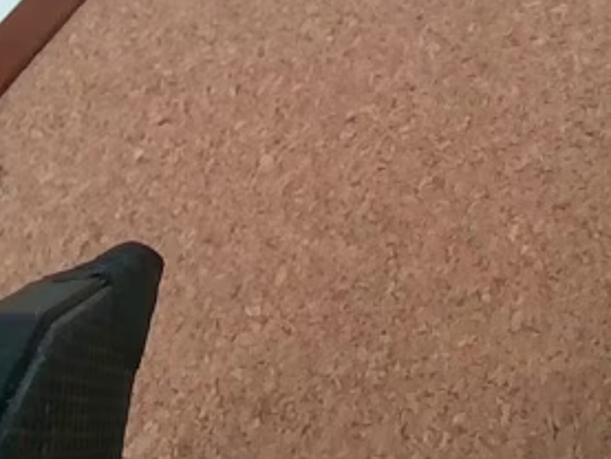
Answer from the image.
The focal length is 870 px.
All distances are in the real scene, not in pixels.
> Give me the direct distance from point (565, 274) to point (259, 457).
6.3cm
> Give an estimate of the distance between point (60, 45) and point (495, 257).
13.4cm
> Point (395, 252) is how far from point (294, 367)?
2.9cm
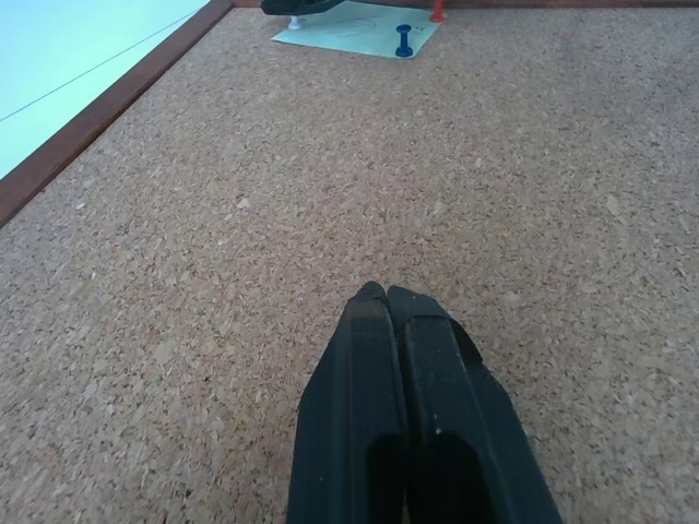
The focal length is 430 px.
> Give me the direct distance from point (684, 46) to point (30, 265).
25.6cm
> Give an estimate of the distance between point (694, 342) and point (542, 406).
3.9cm
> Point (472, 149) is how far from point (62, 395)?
13.8cm
